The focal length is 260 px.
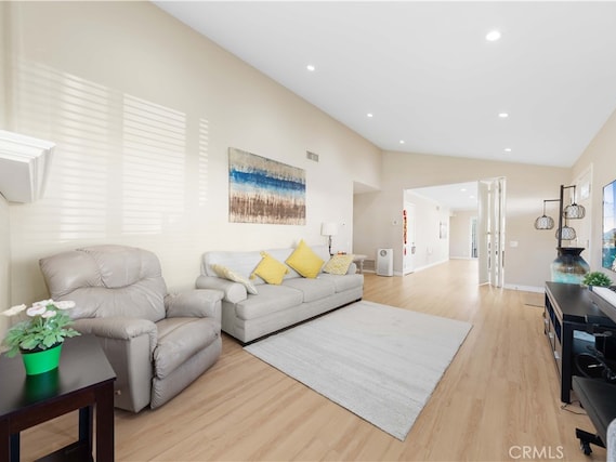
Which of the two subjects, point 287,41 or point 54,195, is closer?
point 54,195

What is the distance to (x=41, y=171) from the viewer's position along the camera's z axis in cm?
141

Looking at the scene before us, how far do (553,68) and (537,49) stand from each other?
13.1 inches

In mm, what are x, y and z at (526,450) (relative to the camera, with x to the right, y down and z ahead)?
(1185, 1189, 1411)

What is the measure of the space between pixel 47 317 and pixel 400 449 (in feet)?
6.09

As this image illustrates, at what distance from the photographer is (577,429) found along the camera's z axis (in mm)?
1454

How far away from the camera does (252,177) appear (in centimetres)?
383

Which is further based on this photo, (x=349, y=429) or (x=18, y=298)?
(x=18, y=298)

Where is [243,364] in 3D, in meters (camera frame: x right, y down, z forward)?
(-0.57, 1.17, 2.34)

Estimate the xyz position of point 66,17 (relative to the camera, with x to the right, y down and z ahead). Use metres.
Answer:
(-2.02, -1.79, 2.24)

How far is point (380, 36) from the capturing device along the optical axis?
8.39ft

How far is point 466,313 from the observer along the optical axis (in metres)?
3.81

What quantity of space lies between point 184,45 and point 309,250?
304 centimetres

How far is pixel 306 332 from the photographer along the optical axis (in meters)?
3.00

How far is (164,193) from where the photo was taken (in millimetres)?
2903

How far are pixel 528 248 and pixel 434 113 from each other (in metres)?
3.54

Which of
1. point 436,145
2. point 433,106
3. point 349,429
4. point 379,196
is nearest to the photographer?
point 349,429

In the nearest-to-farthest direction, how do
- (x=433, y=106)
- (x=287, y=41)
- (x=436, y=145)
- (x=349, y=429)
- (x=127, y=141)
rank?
(x=349, y=429) < (x=127, y=141) < (x=287, y=41) < (x=433, y=106) < (x=436, y=145)

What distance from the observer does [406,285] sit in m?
5.76

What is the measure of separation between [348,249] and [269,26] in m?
4.29

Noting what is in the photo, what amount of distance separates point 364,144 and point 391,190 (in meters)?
1.46

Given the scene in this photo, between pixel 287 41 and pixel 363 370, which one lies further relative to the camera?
pixel 287 41

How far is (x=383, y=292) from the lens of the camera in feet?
16.5
